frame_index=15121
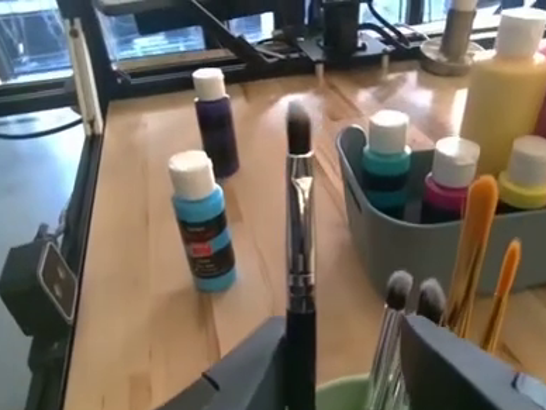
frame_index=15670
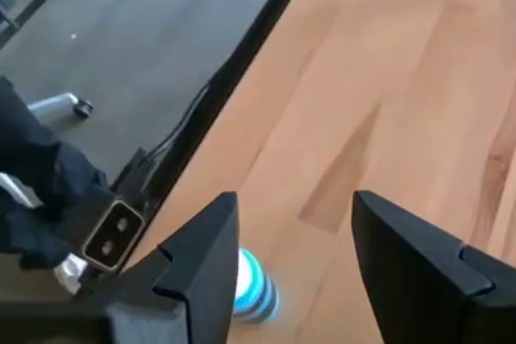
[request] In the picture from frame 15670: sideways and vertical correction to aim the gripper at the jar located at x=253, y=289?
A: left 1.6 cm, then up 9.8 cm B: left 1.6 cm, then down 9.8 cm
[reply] B
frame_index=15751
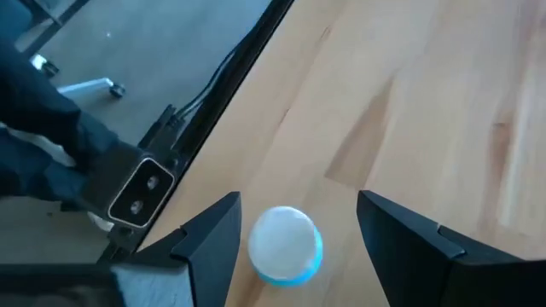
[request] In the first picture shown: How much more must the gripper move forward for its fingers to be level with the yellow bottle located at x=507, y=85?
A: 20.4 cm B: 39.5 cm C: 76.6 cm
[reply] A
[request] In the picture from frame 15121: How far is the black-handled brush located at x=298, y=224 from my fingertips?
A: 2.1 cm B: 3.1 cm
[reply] B
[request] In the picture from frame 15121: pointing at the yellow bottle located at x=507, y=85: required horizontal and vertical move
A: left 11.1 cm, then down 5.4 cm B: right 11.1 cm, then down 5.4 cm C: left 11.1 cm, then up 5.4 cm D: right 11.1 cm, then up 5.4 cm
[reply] D
